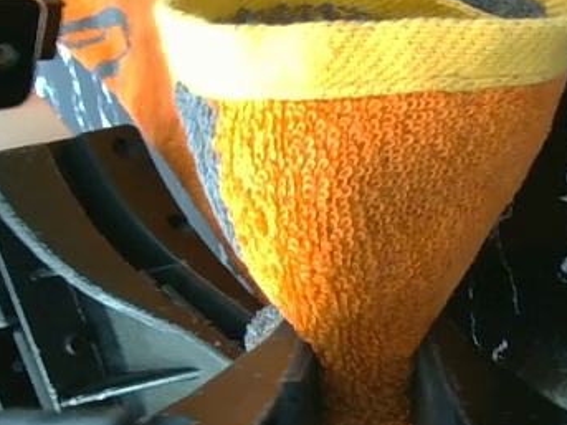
How far back from the lens is pixel (232,101)?
=> Approximately 94 mm.
What is the direct line distance between pixel (232,101) and pixel (514,371)?
=> Estimated: 91 mm.
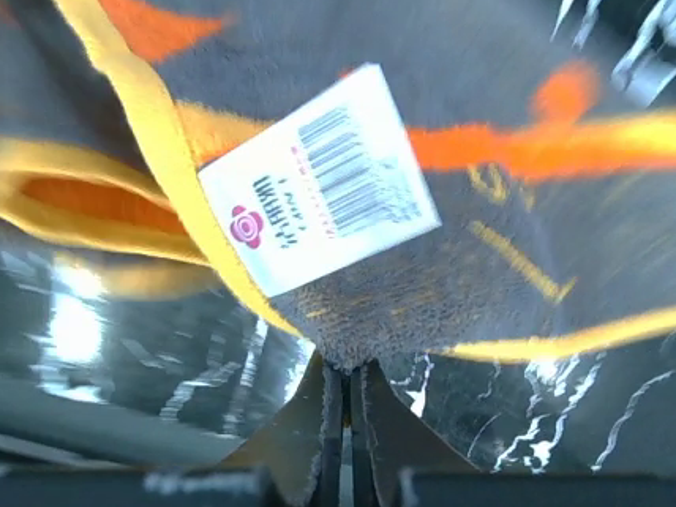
How far back from the lens is pixel (198,327)?
=> Approximately 271 mm.
What is the direct line distance between pixel (198,327) and pixel (62,435)?
=> Estimated: 86 mm.
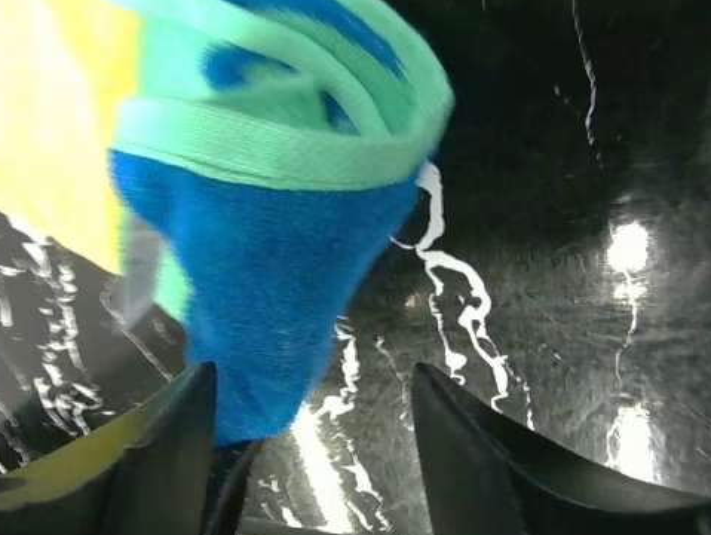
How far back from the lens is pixel (417,266)?
=> Approximately 189 mm.
What is the direct line distance between pixel (417,266) and pixel (450,306)?
=> Estimated: 17 mm.
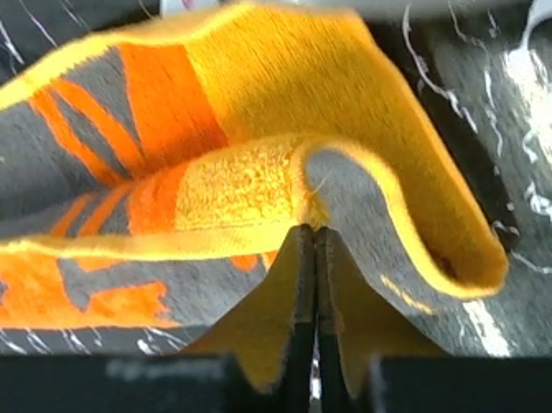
How far back from the lens is pixel (27,336)?
=> Approximately 520 mm.
What is the direct line distance between pixel (10,229) and pixel (27,336)?
=> Estimated: 200 mm.
